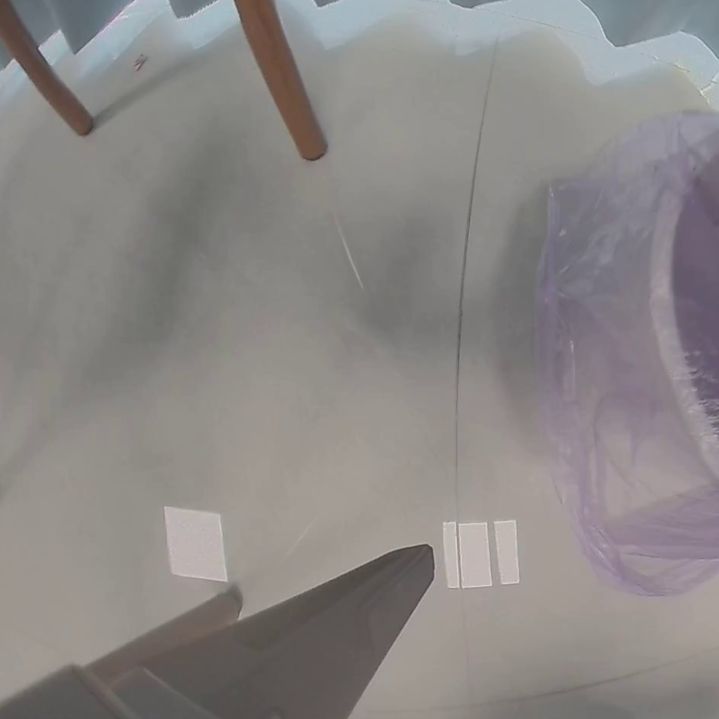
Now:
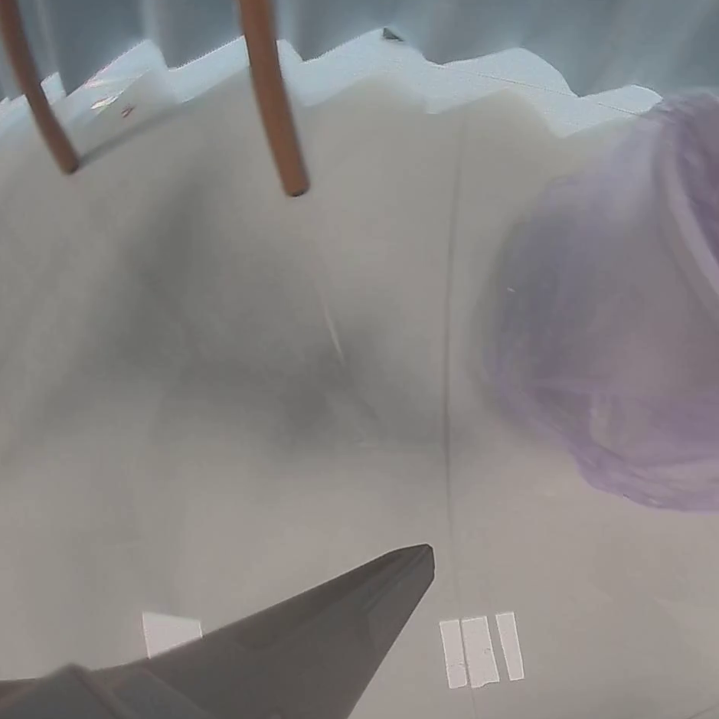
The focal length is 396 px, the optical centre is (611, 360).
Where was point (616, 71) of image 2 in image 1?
[657, 24]
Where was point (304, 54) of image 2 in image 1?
[320, 0]
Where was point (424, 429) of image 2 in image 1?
[435, 400]
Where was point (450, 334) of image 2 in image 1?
[463, 309]
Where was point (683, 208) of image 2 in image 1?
[670, 299]
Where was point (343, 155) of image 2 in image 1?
[362, 111]
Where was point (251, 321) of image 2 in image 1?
[274, 291]
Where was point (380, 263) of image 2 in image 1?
[398, 232]
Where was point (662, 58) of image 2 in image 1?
[715, 9]
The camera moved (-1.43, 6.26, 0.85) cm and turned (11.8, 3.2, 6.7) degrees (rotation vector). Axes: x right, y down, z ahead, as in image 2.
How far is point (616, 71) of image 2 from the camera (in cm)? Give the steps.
Same point in image 1: (657, 24)
Lens distortion: too large to triangulate
Depth ≈ 48.3 cm
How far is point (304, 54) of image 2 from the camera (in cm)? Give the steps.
Same point in image 1: (320, 0)
Lens distortion: too large to triangulate
Depth ≈ 31.9 cm
